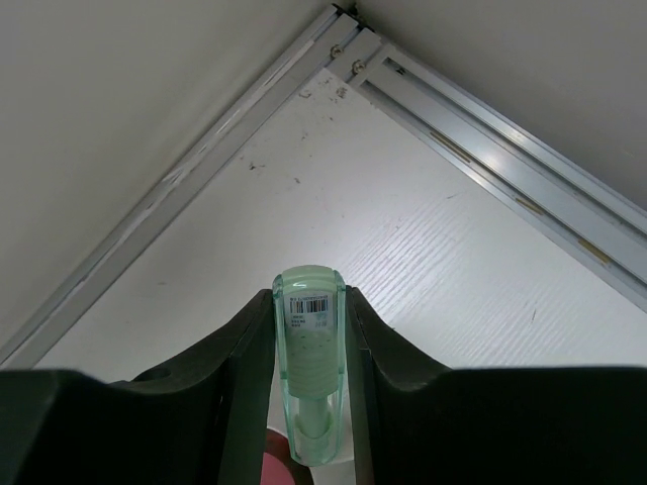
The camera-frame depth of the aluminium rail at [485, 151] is 13.0in.
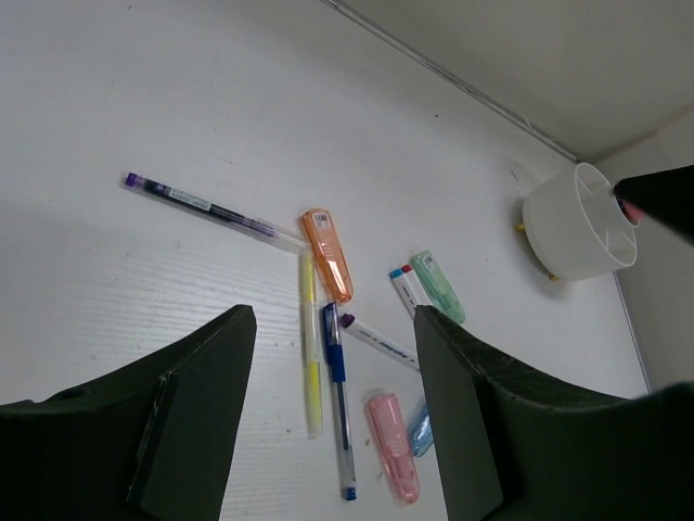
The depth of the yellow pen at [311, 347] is 12.9in.
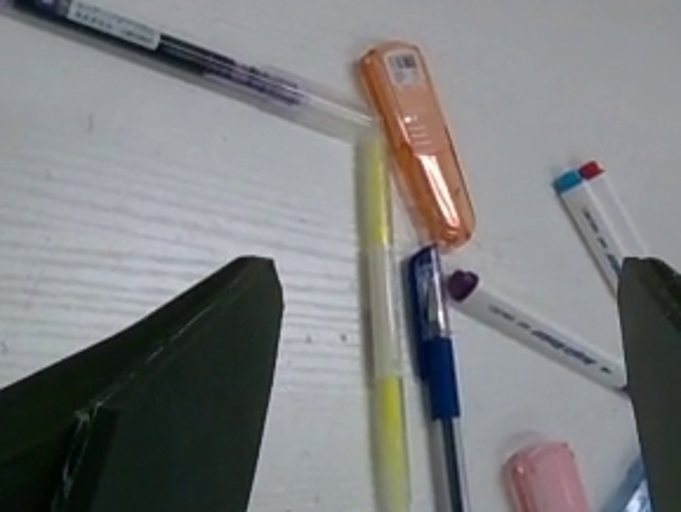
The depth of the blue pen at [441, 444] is 13.2in.
